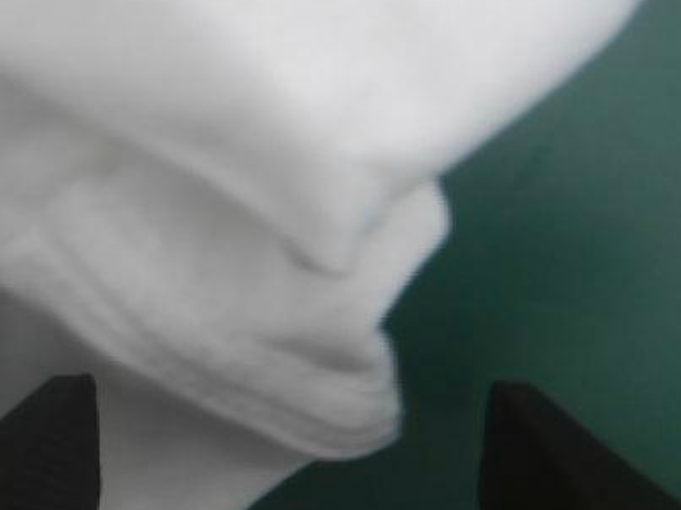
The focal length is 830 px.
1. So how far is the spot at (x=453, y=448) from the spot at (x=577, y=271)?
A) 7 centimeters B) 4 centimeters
B) 4 centimeters
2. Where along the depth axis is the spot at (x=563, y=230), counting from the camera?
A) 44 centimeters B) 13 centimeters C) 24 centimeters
B) 13 centimeters
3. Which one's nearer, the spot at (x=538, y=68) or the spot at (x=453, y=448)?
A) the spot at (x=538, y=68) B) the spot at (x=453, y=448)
A) the spot at (x=538, y=68)
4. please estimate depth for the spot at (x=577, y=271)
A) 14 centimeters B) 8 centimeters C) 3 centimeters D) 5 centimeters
A) 14 centimeters
